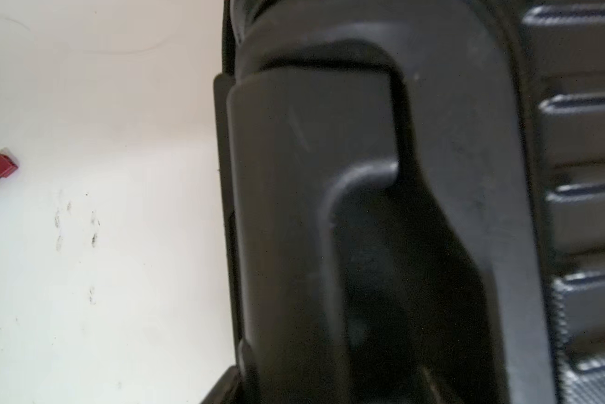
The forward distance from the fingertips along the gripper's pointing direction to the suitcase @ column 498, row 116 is 1.8 centimetres.
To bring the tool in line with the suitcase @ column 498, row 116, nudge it right.
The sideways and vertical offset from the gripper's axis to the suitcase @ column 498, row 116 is 4.2 centimetres right and 7.2 centimetres up.
